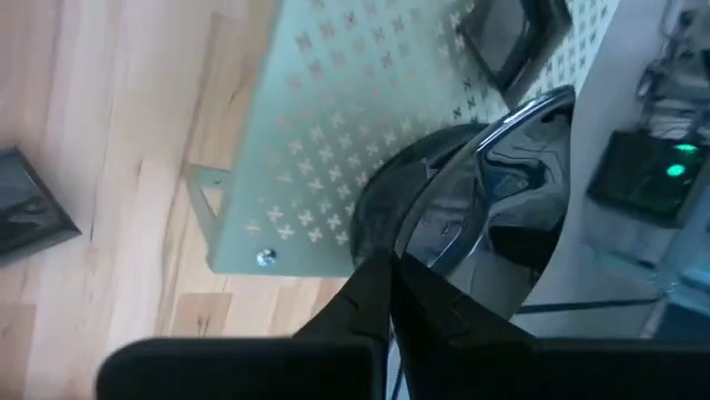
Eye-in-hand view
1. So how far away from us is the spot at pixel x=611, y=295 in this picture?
I'd estimate 293.5 centimetres.
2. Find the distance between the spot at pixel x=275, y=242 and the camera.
Estimated at 16.8 centimetres.
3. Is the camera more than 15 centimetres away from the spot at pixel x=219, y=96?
Yes
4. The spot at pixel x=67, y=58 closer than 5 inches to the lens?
No
